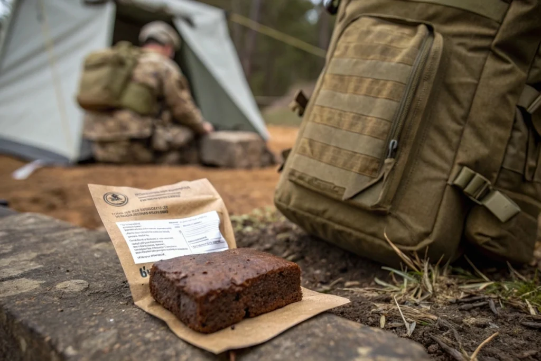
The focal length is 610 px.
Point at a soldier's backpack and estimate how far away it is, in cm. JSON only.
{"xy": [114, 82], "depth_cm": 334.4}
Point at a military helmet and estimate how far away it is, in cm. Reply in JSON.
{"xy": [160, 33], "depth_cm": 369.0}
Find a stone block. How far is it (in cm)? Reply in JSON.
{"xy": [235, 150], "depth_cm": 356.8}
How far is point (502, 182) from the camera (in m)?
1.61
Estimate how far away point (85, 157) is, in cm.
346.4
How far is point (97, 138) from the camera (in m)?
3.43
